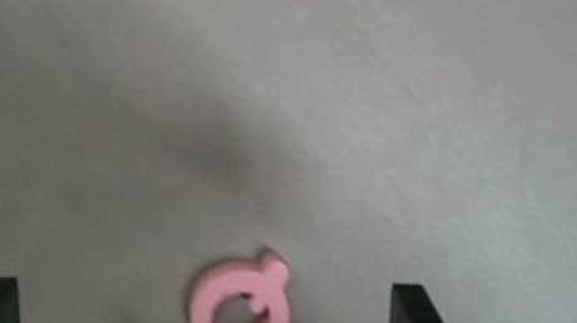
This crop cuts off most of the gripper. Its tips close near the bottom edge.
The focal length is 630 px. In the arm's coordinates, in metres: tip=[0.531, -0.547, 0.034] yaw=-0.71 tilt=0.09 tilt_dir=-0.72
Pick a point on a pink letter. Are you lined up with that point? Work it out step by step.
Pink letter: at (260, 281)
Going straight down, the gripper lands at: (203, 259)
Offset right in the image: about 0.017 m
Offset up in the image: about -0.005 m
Image right, in the arm's axes = (cos(yaw), sin(yaw)) = (cos(-0.71), sin(-0.71)) = (0.758, -0.652)
Image up, in the arm's axes = (-sin(yaw), cos(yaw)) = (0.652, 0.758)
Move = offset right * image right + offset up * image up = 0.017 * (0.758, -0.652) + (-0.005) * (0.652, 0.758) = (0.010, -0.015) m
Goal = tip + move = (0.531, -0.547) + (0.010, -0.015) = (0.541, -0.562) m
Length of the move = sqrt(0.010^2 + (-0.015)^2) = 0.018 m
Lined up (within 0.02 m)? 0.018 < 0.02, so yes
